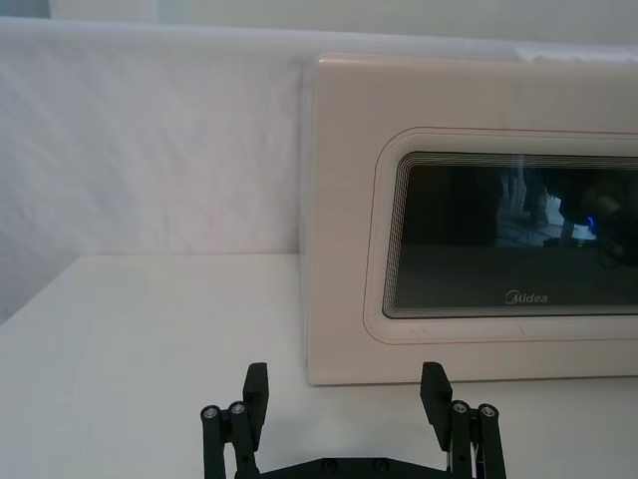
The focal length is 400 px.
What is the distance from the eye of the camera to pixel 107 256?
1.814ft

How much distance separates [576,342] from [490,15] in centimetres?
50.6

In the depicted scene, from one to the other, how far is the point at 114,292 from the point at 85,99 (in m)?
0.236

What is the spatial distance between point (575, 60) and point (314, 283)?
1.616 ft

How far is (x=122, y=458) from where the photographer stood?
0.877 ft

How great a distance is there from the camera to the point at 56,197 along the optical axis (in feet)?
1.700

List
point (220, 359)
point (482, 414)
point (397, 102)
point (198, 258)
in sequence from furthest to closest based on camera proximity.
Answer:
point (198, 258) → point (220, 359) → point (397, 102) → point (482, 414)

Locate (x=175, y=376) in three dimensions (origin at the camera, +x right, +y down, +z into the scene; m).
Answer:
(-0.127, 0.119, 0.342)

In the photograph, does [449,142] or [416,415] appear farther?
[416,415]

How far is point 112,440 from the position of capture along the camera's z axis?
0.280 meters

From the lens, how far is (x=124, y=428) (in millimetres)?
290

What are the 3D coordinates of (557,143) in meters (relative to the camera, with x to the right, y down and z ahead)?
(0.149, -0.061, 0.249)

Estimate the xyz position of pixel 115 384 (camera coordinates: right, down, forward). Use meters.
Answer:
(-0.175, 0.122, 0.330)

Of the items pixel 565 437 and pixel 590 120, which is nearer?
pixel 590 120

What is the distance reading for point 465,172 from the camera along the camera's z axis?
256mm

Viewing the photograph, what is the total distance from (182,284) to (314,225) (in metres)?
0.292

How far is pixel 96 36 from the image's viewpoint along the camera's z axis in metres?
0.448

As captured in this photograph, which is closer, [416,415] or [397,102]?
[397,102]

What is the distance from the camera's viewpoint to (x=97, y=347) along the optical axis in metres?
0.373

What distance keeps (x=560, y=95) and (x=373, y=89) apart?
115 millimetres

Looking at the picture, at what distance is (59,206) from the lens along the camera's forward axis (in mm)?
524

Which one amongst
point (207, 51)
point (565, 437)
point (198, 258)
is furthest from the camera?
point (198, 258)

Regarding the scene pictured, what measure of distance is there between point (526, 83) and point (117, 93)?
45.0 cm
